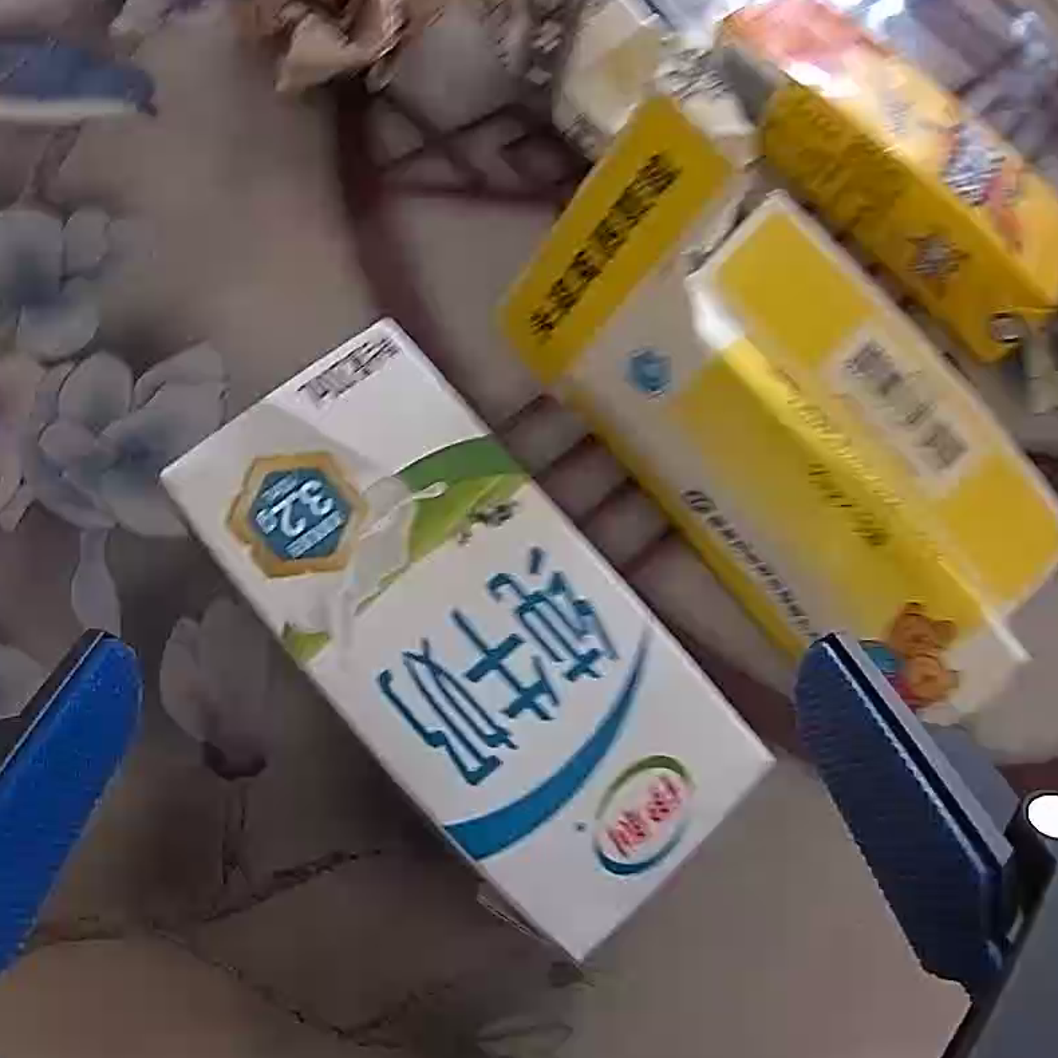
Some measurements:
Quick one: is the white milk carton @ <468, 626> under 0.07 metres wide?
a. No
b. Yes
b

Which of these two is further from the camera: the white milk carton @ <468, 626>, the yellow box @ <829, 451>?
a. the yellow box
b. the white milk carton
a

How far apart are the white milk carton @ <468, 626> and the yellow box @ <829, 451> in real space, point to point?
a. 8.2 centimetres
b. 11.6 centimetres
a

